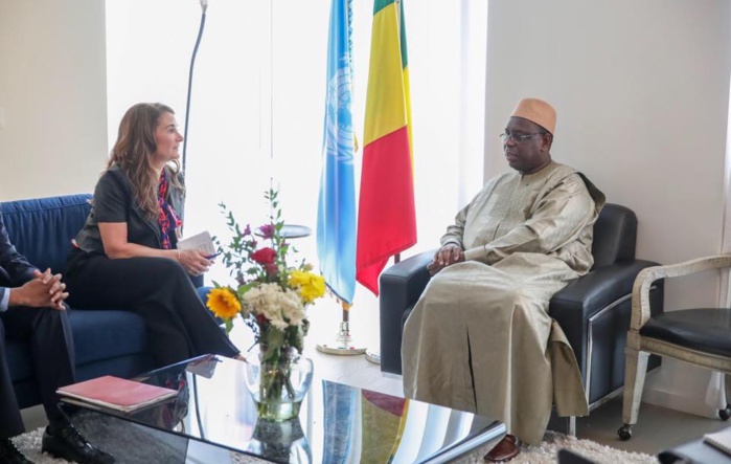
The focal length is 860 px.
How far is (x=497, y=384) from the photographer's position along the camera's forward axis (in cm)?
305

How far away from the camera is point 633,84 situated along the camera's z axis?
3.62 m

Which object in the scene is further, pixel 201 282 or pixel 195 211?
pixel 195 211

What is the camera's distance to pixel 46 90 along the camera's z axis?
532cm

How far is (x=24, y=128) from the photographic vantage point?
5.47m

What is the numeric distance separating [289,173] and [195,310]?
1.91 metres

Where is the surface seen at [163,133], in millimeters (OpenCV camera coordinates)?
(-843, -411, 3586)

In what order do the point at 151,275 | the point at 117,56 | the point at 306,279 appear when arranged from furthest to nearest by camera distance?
the point at 117,56 → the point at 151,275 → the point at 306,279

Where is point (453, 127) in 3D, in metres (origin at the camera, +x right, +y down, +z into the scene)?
(0.44, -0.53, 4.34)

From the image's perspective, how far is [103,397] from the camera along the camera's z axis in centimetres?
246

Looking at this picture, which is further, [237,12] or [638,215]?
[237,12]

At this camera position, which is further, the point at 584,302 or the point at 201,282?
the point at 201,282

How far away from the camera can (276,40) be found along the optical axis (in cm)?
511

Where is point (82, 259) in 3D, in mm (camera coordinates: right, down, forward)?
(-1148, 110, 3479)

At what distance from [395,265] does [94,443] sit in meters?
1.38

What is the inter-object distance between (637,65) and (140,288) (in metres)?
2.23

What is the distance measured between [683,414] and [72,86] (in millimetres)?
3844

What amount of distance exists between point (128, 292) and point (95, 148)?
2.00 m

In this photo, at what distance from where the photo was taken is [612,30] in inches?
144

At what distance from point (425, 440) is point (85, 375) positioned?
5.05 feet

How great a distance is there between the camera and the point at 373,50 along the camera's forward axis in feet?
13.6

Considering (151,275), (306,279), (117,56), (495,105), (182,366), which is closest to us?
(306,279)

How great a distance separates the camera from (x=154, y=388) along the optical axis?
101 inches
